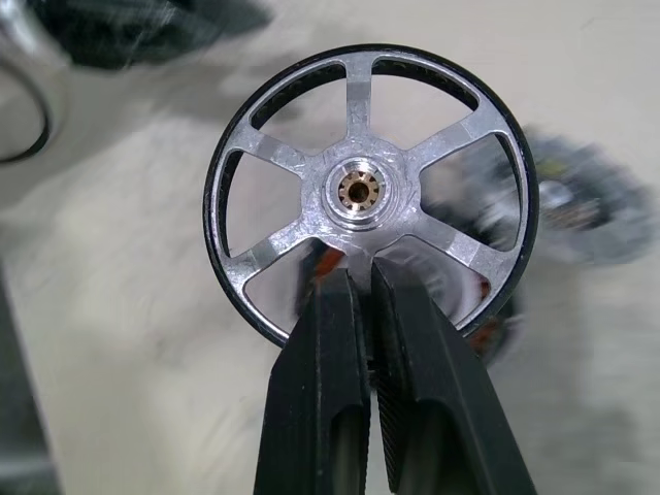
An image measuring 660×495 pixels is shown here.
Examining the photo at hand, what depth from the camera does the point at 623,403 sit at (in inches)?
5.92

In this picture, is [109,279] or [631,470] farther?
[109,279]

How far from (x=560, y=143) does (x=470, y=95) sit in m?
0.148

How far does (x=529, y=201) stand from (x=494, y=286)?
22mm

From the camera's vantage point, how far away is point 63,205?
0.934 ft

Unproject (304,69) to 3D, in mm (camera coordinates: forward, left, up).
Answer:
(102, 5, 45)

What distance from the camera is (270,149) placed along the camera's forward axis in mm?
103

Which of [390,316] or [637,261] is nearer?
[390,316]

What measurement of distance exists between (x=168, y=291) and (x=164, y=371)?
0.045m

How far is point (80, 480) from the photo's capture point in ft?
0.578

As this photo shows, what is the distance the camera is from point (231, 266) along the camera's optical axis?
0.100m

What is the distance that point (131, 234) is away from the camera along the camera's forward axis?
0.840 ft

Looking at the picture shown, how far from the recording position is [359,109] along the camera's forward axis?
102 millimetres

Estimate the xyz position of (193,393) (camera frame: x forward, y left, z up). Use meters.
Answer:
(0.189, 0.061, -0.068)

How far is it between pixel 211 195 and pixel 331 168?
0.101 ft

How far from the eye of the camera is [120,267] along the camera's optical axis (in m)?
0.243

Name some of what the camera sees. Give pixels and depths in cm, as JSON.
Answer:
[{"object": "spoked rotor", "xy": [365, 192], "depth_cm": 10.0}]
